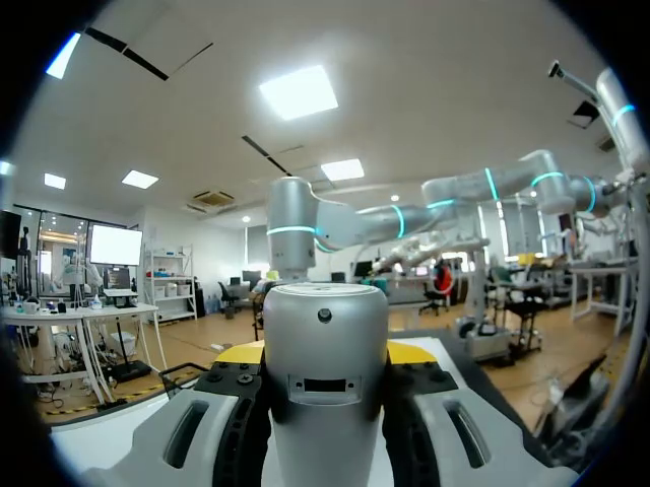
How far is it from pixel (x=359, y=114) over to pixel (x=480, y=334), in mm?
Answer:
2570mm
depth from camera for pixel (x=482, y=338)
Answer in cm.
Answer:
147.1cm
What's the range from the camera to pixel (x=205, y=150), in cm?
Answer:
227.0cm
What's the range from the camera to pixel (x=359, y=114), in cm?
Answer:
199.1cm
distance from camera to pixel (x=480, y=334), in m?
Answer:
1.548m
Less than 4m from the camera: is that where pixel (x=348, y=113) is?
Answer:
yes
